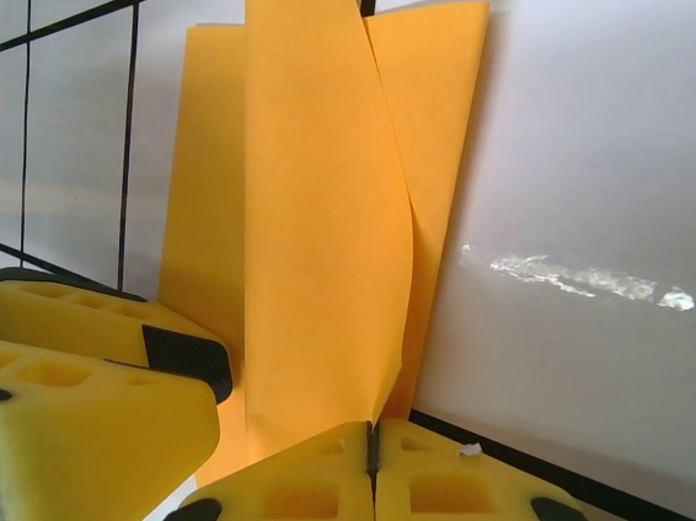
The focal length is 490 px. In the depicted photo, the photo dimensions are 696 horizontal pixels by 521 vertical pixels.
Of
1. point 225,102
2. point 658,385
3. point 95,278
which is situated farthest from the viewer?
point 95,278

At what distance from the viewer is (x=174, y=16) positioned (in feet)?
0.483

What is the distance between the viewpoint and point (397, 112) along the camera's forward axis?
0.090 meters

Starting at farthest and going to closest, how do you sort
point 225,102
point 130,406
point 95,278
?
point 95,278
point 225,102
point 130,406

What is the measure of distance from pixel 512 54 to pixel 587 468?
0.068m

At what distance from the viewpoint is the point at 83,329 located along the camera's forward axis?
12.1cm

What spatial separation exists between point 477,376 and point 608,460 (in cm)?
2.3

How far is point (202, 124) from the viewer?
0.138 metres

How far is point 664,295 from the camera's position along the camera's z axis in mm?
66

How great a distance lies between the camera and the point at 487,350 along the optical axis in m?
0.084

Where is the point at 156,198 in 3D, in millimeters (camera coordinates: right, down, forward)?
(-60, -19, 155)

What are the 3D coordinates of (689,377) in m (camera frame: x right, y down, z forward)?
(0.047, 0.016, 0.065)

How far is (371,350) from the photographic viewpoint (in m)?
0.094

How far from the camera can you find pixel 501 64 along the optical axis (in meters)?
0.082

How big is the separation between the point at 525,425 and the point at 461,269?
29 mm

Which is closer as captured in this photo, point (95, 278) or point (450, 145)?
point (450, 145)

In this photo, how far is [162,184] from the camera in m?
0.152

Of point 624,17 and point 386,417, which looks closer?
point 624,17

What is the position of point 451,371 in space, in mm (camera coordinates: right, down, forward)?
(19, 20, 88)

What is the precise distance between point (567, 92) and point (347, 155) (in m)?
0.041

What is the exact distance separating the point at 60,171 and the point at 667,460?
0.735 ft
